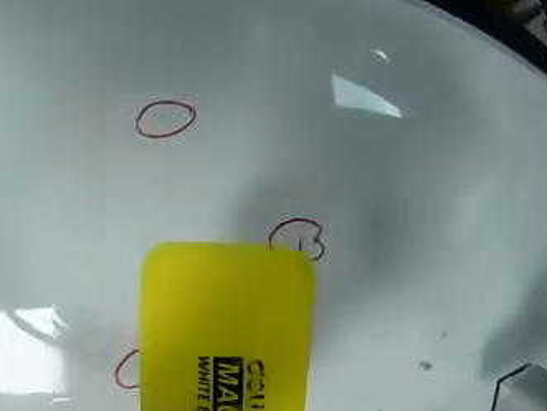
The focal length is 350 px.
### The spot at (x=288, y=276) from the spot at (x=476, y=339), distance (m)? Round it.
About 0.26 meters

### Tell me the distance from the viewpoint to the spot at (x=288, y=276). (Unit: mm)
About 93 millimeters

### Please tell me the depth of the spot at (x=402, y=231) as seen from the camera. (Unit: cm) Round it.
About 24 centimeters

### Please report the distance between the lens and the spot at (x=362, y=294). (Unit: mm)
About 226 millimeters

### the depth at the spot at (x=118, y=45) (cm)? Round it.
About 20 centimeters

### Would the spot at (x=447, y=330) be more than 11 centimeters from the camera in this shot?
Yes

